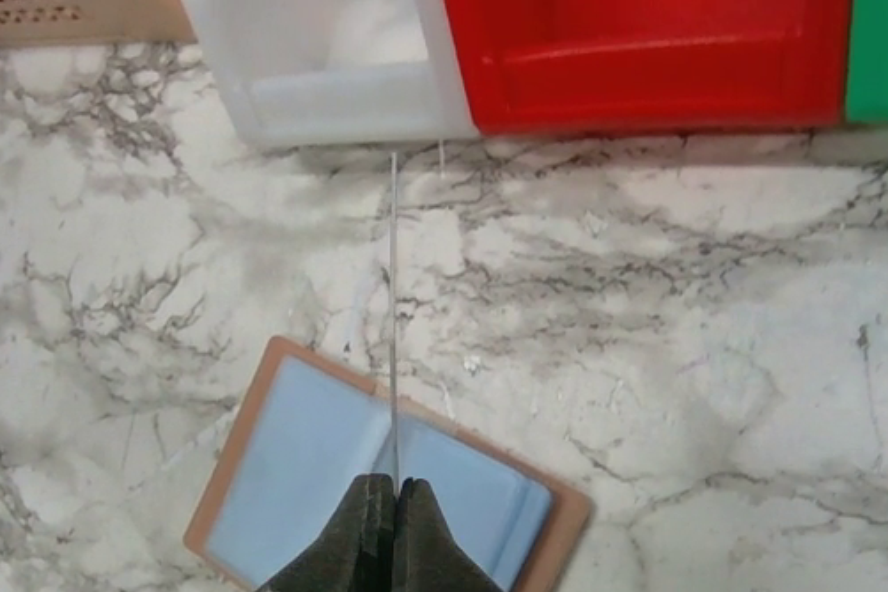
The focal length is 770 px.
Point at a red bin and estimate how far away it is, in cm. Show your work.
Pixel: (601, 48)
Opposite edges: (458, 51), (846, 51)
Size in the image = 846 - 458 = 388 px
Actual size ≈ 11.9 cm
Distance = focal length * actual size / size in the image = 770 * 11.9 / 388 = 23.6 cm
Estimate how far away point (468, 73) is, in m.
0.266
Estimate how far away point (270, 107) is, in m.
0.325
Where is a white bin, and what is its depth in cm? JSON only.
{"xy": [346, 78], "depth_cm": 29.6}
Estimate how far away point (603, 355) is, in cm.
27.1
